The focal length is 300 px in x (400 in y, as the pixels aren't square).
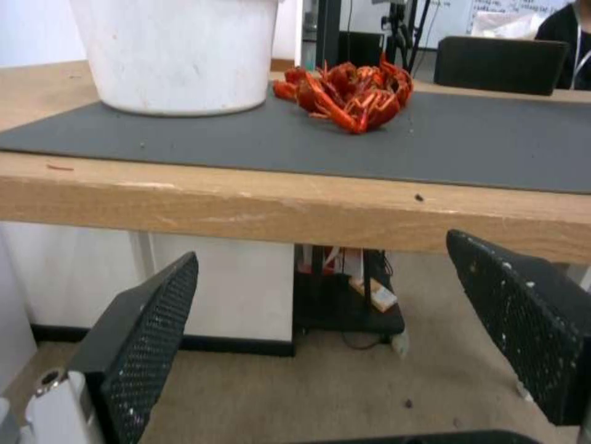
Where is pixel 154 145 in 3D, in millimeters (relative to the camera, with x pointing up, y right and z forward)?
(45, -104, 216)

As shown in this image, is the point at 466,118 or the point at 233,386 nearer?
the point at 466,118

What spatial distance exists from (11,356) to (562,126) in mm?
1536

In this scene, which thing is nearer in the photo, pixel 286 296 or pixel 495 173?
pixel 495 173

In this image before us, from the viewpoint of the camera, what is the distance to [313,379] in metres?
1.041

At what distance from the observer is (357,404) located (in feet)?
3.222

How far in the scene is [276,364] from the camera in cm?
108.1

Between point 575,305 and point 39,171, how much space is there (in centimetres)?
24.5

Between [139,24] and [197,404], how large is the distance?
920mm

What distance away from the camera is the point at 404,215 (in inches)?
6.37

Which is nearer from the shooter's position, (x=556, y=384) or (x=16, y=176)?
(x=556, y=384)

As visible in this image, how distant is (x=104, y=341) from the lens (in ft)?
0.237

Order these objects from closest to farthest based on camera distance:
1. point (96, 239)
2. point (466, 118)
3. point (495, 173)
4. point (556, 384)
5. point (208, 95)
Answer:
point (556, 384) → point (495, 173) → point (208, 95) → point (466, 118) → point (96, 239)

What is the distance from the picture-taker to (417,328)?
49.10 inches

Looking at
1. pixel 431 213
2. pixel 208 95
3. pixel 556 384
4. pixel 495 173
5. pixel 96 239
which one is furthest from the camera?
pixel 96 239

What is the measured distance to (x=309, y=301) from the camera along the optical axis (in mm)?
1220

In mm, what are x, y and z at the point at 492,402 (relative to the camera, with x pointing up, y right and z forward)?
(-447, 665, 1008)

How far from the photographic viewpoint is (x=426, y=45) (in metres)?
2.476

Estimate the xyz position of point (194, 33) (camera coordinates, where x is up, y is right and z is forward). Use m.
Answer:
(0.126, -0.089, 0.255)

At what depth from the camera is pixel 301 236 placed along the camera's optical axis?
0.167m

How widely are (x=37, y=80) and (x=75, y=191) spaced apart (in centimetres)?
38.1

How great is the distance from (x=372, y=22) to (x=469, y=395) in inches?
91.29

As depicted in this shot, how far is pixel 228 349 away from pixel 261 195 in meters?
1.030
